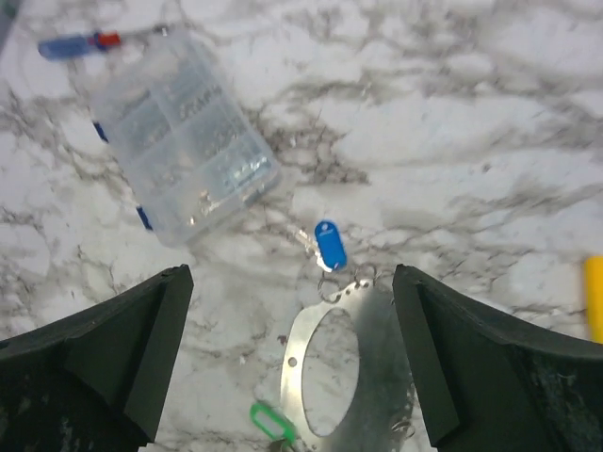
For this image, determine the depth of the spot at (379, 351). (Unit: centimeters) The range from the camera to the spot at (379, 351) is 32.7 centimetres.
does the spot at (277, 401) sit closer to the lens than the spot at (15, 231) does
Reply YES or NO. YES
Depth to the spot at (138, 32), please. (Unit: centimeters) The photo places the spot at (138, 32) at a depth of 45.8 centimetres.
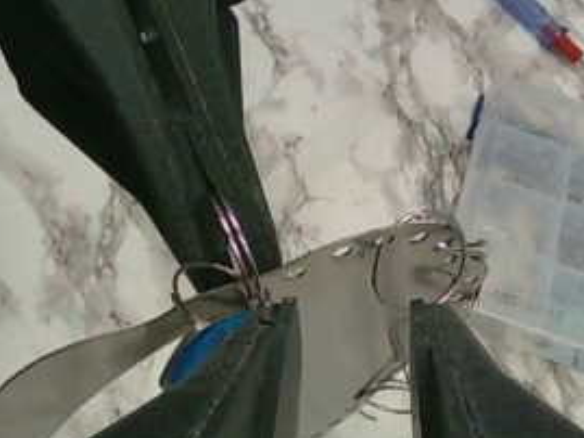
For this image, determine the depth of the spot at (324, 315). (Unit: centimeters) The range from the camera to the spot at (324, 315) is 16.9 centimetres.
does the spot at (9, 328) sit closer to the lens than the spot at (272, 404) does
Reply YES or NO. NO
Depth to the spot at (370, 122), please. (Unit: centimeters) The photo places the spot at (370, 122) at a depth of 62.4 centimetres.
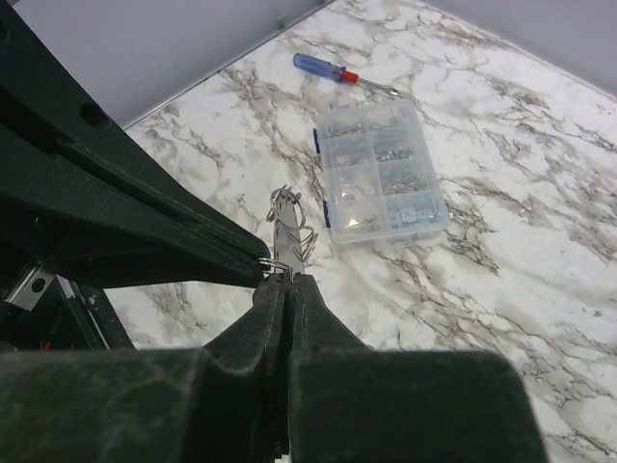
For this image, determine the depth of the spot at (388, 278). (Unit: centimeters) The range from the camera to the spot at (388, 278) is 44.5 centimetres.
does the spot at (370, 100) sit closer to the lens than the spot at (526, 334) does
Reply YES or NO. NO
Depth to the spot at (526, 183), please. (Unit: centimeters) The photo places the spot at (526, 183) at a depth of 48.2 centimetres.
